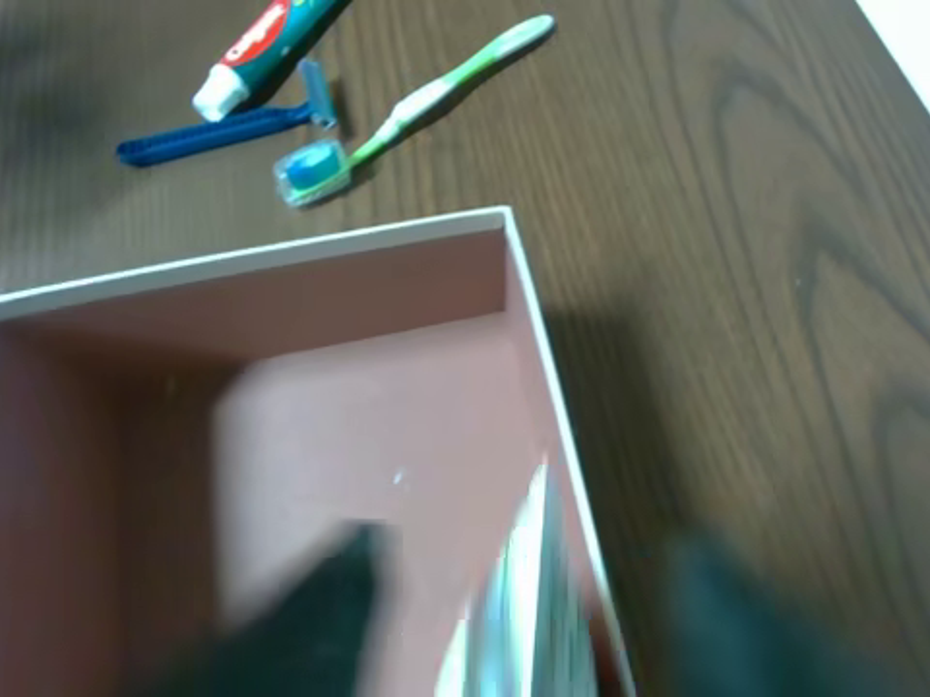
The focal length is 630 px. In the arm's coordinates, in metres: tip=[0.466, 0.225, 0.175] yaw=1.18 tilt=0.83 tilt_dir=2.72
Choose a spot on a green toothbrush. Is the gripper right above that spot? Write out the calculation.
Green toothbrush: pixel (314, 171)
Where the gripper would land: (509, 596)
Error right in the image ≈ -0.100 m
Error up in the image ≈ 0.197 m
Image right, in the arm's axes = (cos(yaw), sin(yaw)) = (cos(1.18), sin(1.18)) = (0.381, 0.925)
Image up, in the arm's axes = (-sin(yaw), cos(yaw)) = (-0.925, 0.381)
Move = error right × image right + error up × image up = -0.100 × (0.381, 0.925) + 0.197 × (-0.925, 0.381) = (-0.220, -0.017) m
New position = tip + move = (0.466, 0.225) + (-0.220, -0.017) = (0.246, 0.208) m
Length of the move = √((-0.220)² + (-0.017)²) = 0.221 m
Lined up (within 0.02 m)? 0.221 ≥ 0.02, so no
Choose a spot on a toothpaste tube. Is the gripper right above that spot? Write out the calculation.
Toothpaste tube: pixel (245, 57)
Where the gripper would land: (509, 596)
Error right in the image ≈ -0.148 m
Error up in the image ≈ 0.269 m
Image right, in the arm's axes = (cos(yaw), sin(yaw)) = (cos(1.18), sin(1.18)) = (0.381, 0.925)
Image up, in the arm's axes = (-sin(yaw), cos(yaw)) = (-0.925, 0.381)
Move = error right × image right + error up × image up = -0.148 × (0.381, 0.925) + 0.269 × (-0.925, 0.381) = (-0.305, -0.034) m
New position = tip + move = (0.466, 0.225) + (-0.305, -0.034) = (0.161, 0.191) m
Length of the move = √((-0.305)² + (-0.034)²) = 0.307 m
Lined up (within 0.02 m)? 0.307 ≥ 0.02, so no
